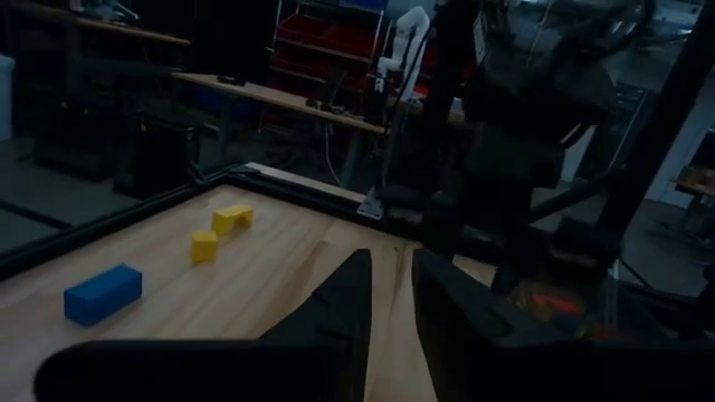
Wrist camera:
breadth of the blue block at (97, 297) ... 4.0 cm
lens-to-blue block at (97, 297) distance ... 34.0 cm
